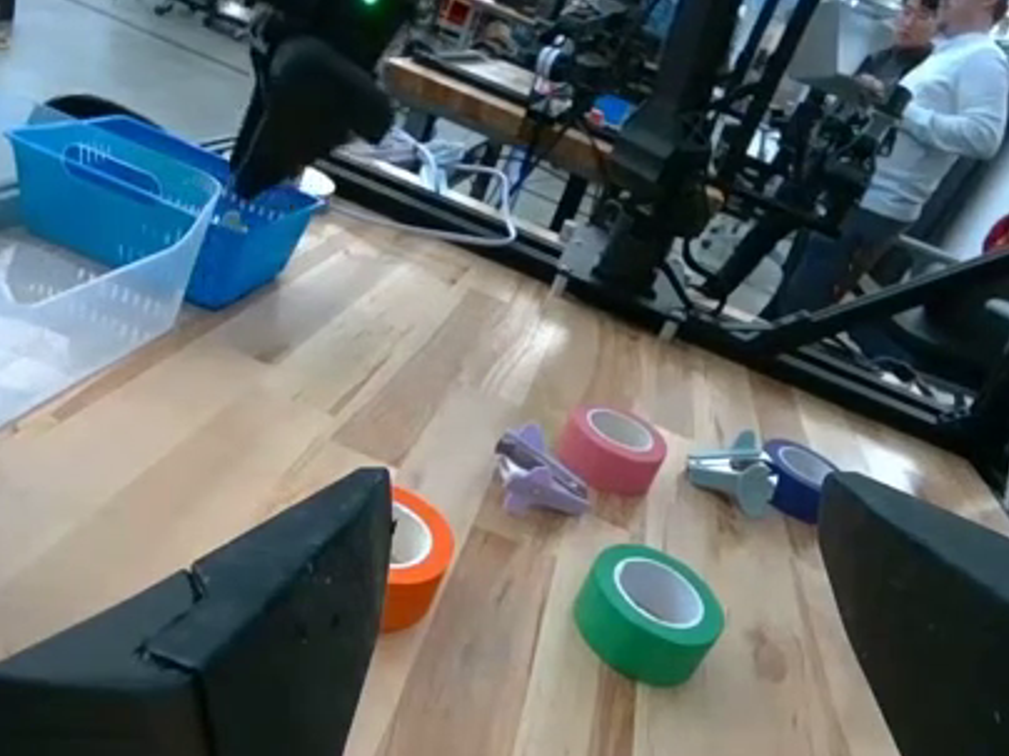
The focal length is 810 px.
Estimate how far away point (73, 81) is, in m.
3.640
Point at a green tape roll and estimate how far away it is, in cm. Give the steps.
Location: (648, 612)
Edges: (584, 584), (709, 647)
Apparent size = sqrt((709 - 584)**2 + (647 - 584)**2) = 140 px
Actual size ~ 5.9 cm
Depth = focal length * actual size / apparent size = 810 * 5.9 / 140 = 34.1 cm
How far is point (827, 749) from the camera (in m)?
0.346
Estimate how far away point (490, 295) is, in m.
0.682
